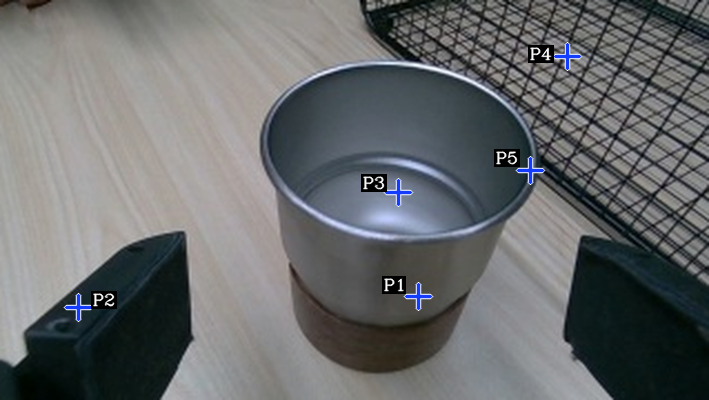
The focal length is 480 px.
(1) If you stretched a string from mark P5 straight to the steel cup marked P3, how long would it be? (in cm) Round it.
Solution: Around 7 centimetres
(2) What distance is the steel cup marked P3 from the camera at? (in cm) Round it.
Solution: Around 19 centimetres
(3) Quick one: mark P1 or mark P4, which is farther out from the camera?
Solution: Mark P4
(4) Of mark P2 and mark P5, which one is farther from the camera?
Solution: Mark P5
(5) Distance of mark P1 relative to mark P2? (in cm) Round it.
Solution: Around 10 centimetres
